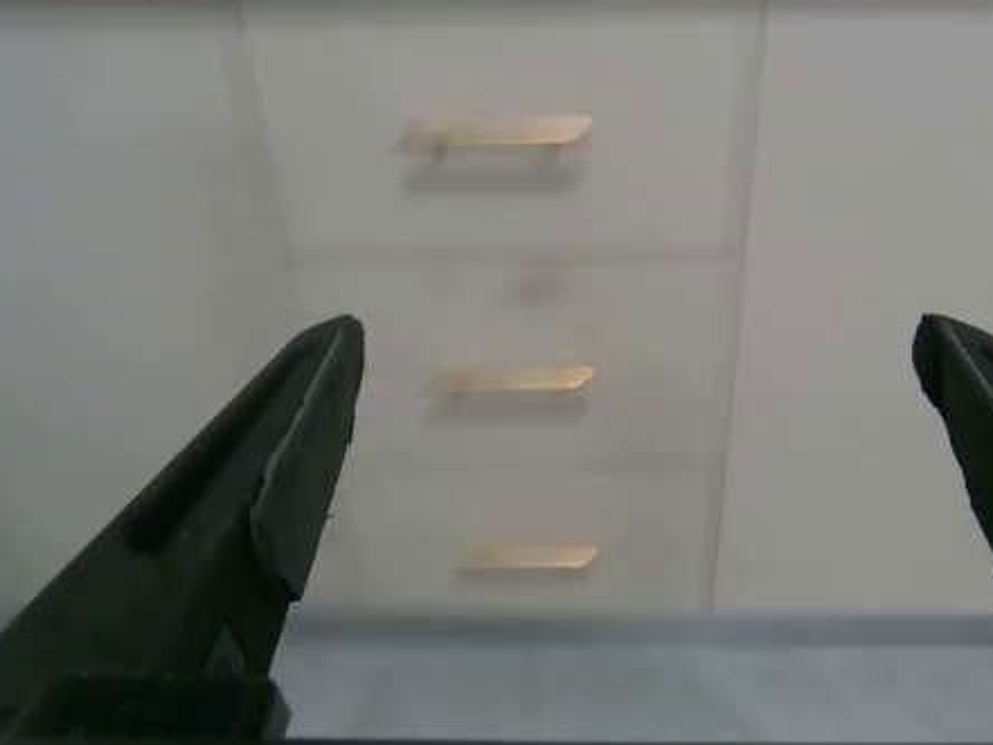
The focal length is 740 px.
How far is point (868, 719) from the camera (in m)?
0.80
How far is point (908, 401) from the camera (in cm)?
72.0
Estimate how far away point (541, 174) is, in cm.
59.2
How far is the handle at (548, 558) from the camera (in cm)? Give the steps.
Actual span ≈ 14.3 cm
Edges: (467, 558), (595, 558)
Span in pixels = 595 − 467 = 128 px
Distance from the camera = focal length × actual span ÷ span in pixels = 740 × 14.3 ÷ 128 = 82.7 cm
